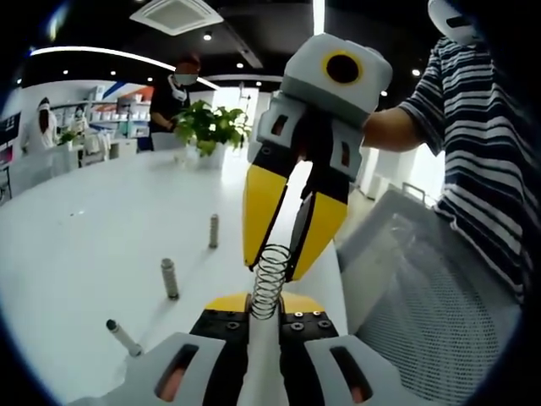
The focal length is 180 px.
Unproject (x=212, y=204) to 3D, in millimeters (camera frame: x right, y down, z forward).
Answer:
(-140, -14, 443)

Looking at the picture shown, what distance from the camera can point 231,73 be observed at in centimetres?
390.6

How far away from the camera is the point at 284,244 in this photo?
332 millimetres

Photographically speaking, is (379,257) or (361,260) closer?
(379,257)

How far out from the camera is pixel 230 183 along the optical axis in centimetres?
62.7

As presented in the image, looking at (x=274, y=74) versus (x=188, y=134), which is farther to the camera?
(x=274, y=74)

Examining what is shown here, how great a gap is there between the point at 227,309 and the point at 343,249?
1.018 feet

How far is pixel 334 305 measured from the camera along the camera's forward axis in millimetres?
209

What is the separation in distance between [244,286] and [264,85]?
5.53m

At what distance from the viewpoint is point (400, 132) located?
236 mm

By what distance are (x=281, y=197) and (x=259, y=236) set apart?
2.2cm

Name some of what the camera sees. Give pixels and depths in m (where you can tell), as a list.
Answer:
- spring [269, 282]
- grey mesh chair [423, 288]
- potted plant [207, 127]: 0.718 m

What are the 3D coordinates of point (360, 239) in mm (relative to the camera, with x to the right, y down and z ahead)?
(180, 58, 309)

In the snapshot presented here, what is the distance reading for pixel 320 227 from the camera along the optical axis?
0.284 feet

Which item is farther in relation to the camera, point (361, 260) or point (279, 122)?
point (361, 260)

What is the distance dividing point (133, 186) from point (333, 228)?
23.56 inches

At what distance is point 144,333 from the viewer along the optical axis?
0.12 m

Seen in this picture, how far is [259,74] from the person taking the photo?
152.06 inches
